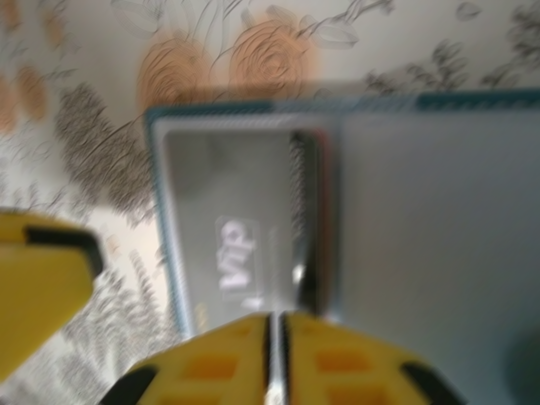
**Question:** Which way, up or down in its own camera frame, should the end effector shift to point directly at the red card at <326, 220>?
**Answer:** Up.

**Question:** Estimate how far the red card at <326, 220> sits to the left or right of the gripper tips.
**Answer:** 0.5 inches to the right.

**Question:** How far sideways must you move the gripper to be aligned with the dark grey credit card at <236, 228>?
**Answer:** 0.5 inches to the left.

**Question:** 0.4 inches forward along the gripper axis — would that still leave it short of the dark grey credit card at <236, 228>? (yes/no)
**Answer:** Yes.

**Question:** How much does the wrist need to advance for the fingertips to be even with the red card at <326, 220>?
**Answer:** 0.4 inches.

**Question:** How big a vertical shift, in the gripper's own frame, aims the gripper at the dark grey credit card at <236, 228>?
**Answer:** 0.8 inches up.

